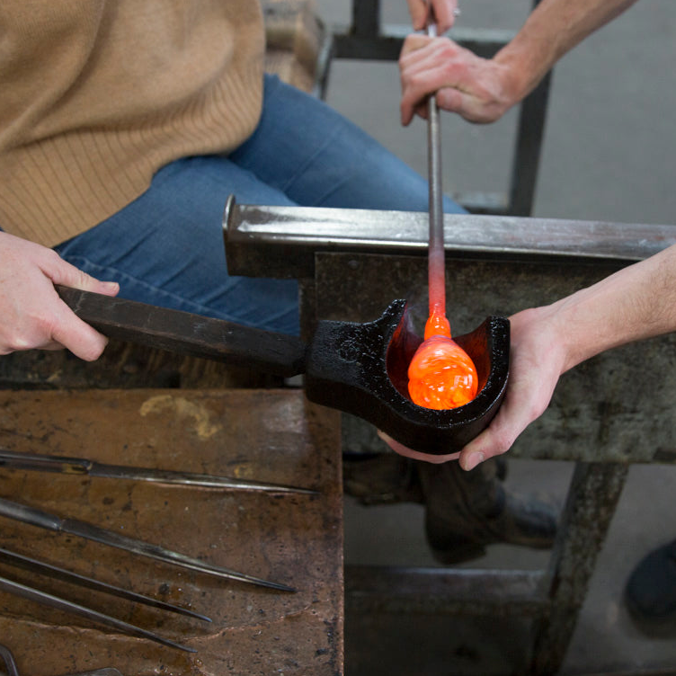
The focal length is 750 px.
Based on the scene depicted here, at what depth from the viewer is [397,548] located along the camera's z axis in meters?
1.77

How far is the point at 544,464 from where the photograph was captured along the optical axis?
6.39ft

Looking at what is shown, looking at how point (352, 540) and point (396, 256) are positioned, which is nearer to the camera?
point (396, 256)

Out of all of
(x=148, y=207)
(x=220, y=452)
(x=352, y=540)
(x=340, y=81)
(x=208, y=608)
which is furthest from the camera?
(x=340, y=81)

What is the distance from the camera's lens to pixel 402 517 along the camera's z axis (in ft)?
6.03

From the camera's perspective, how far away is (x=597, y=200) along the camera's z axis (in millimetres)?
2698

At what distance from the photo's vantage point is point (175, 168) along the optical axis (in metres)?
1.14

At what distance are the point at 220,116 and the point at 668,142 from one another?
234 cm

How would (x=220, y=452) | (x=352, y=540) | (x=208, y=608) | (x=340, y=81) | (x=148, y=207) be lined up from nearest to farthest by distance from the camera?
(x=208, y=608) < (x=220, y=452) < (x=148, y=207) < (x=352, y=540) < (x=340, y=81)

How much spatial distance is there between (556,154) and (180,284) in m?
2.21

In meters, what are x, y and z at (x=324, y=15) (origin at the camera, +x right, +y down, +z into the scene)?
(-0.06, -1.51, 3.58)

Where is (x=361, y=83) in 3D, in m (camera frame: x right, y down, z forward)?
(0.10, -1.10, 3.29)

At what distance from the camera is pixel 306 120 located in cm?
131

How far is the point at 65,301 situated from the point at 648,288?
0.62m

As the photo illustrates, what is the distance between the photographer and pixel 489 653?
5.17 ft

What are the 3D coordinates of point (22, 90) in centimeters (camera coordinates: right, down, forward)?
(-42, -33, 102)

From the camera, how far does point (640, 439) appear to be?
1.05 meters

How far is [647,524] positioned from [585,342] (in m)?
1.22

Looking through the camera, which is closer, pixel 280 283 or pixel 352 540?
pixel 280 283

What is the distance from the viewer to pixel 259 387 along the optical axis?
1179 mm

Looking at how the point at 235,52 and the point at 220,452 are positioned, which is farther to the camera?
the point at 235,52

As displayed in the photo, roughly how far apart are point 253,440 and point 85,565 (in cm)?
23

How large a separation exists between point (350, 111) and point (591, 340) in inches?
98.1
